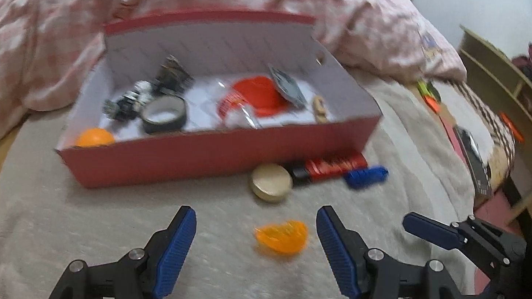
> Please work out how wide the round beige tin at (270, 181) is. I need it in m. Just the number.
0.033
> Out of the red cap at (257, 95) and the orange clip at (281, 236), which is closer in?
orange clip
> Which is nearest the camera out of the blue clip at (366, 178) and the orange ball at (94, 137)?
orange ball
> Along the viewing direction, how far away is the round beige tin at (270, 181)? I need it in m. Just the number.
0.169
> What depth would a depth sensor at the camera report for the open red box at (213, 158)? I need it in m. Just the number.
0.161
